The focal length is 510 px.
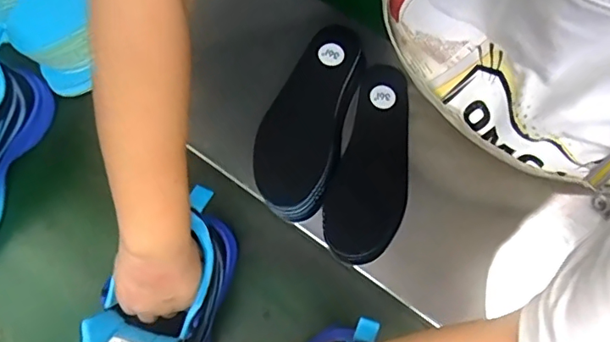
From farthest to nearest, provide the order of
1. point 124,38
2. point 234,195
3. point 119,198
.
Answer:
1. point 234,195
2. point 119,198
3. point 124,38

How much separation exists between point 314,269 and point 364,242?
56mm

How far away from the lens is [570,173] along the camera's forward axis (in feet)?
0.949

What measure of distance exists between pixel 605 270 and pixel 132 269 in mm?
301

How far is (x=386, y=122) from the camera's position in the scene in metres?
0.546

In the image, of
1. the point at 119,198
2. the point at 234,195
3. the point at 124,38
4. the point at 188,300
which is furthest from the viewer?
the point at 234,195

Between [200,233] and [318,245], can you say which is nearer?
[200,233]

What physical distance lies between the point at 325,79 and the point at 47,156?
0.307 m

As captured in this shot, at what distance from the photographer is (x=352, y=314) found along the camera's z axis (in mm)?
500

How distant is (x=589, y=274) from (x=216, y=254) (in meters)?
0.286

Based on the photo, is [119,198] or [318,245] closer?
[119,198]

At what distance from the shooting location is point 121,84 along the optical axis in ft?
0.981

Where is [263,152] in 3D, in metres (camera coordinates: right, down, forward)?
(-0.040, -0.018, 0.507)

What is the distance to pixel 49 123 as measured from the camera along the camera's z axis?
54.9cm

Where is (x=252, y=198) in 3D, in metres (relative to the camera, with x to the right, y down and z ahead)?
(-0.051, 0.027, 0.509)

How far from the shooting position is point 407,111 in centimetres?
55.8

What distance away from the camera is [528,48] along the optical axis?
257 millimetres

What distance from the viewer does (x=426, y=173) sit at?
595 mm

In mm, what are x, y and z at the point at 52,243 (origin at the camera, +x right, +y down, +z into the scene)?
(-259, 74, 529)

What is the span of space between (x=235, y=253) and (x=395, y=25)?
0.884ft

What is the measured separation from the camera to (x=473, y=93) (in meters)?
0.316

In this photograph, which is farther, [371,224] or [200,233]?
[371,224]

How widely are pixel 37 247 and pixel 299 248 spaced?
0.871 feet
